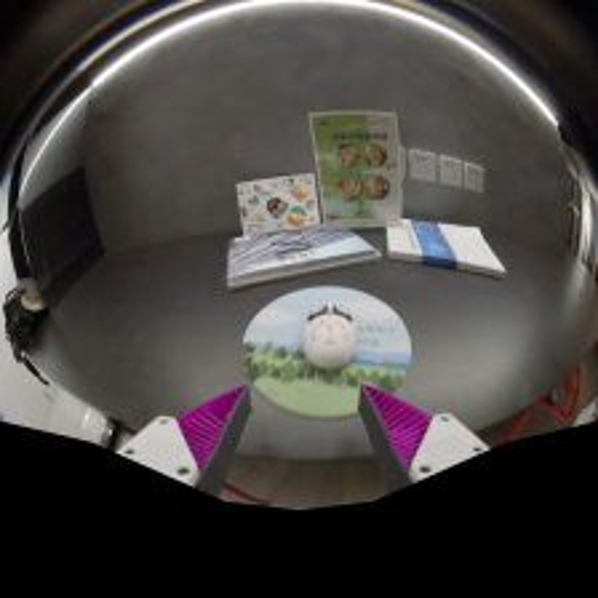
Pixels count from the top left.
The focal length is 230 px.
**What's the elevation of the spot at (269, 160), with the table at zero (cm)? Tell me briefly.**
Measured up from the table, the spot at (269, 160) is at 20.4 cm.

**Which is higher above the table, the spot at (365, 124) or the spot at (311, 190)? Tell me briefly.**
Of the spot at (365, 124) and the spot at (311, 190), the spot at (365, 124) is higher.

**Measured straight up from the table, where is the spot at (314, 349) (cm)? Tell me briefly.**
The spot at (314, 349) is 2.7 cm above the table.

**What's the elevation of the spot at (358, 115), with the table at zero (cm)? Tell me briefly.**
The spot at (358, 115) is 31.5 cm above the table.

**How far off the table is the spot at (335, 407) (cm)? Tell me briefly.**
Measured up from the table, the spot at (335, 407) is at 0.0 cm.

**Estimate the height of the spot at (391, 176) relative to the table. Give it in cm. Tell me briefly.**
Measured up from the table, the spot at (391, 176) is at 15.7 cm.

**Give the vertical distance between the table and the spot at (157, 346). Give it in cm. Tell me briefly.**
The spot at (157, 346) is 0.0 cm above the table.

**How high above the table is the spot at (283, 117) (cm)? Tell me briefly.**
Relative to the table, the height of the spot at (283, 117) is 32.7 cm.

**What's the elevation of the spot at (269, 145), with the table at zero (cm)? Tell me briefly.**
The spot at (269, 145) is 24.6 cm above the table.

